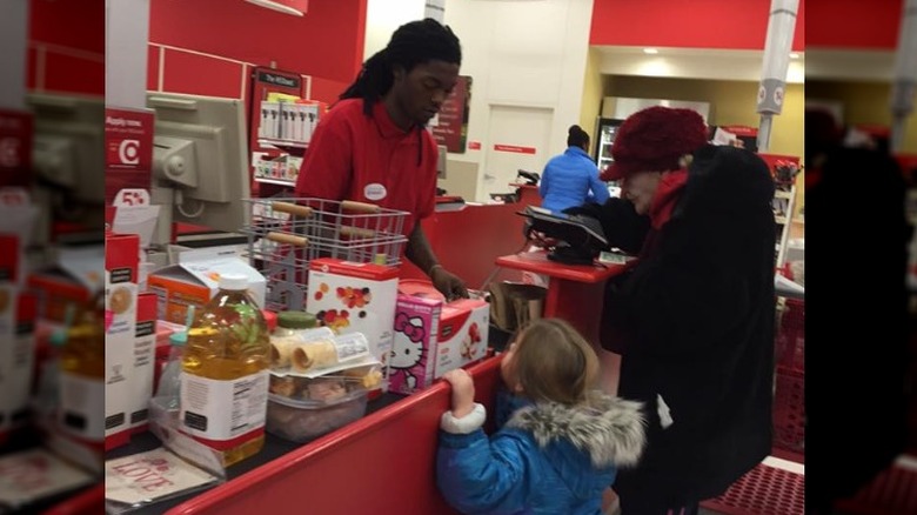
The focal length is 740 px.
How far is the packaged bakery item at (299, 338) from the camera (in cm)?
118.8
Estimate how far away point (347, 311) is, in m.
1.39
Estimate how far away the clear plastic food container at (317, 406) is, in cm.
117.6
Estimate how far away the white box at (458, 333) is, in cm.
164.9
